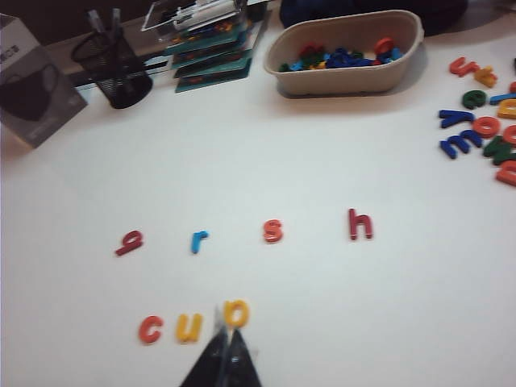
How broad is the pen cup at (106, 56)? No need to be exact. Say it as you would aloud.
Eighty millimetres.
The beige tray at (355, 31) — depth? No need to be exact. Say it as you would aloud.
Four hundred eighty-six millimetres.
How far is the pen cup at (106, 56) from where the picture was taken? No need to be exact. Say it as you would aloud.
Five hundred sixty-five millimetres.
